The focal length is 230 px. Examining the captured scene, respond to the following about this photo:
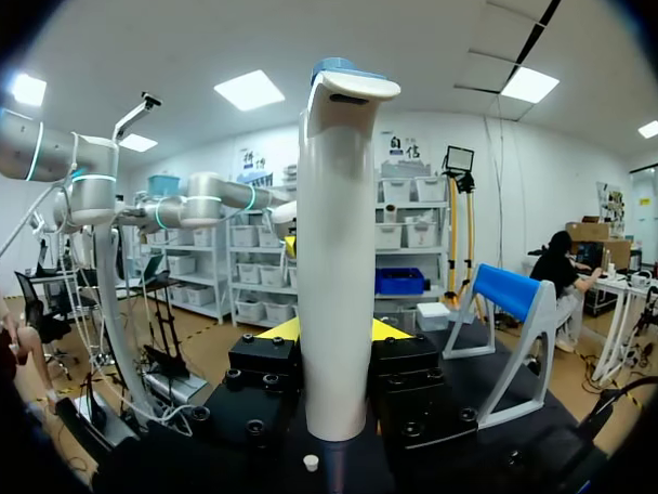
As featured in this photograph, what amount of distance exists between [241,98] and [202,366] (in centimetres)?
269.9

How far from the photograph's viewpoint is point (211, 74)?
1507mm

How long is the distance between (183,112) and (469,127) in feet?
11.945

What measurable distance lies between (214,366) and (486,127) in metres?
3.986

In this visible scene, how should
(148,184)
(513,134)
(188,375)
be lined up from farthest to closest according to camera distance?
(148,184)
(513,134)
(188,375)

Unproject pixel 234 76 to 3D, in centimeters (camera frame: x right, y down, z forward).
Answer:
(-94.7, -164.2, 162.8)

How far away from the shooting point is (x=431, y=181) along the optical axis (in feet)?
6.188

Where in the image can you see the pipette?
(337, 252)

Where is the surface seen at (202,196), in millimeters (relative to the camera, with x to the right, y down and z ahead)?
(-400, -154, 632)

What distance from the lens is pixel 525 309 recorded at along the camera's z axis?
9.97 inches

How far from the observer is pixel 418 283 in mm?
1928

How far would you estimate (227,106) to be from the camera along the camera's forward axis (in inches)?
86.38

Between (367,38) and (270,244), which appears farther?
(270,244)

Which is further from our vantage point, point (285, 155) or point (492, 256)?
point (285, 155)

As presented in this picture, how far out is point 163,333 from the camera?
1.468m

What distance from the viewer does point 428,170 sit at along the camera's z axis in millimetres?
2379

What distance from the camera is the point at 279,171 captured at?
2.825 metres

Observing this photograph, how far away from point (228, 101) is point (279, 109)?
659 millimetres
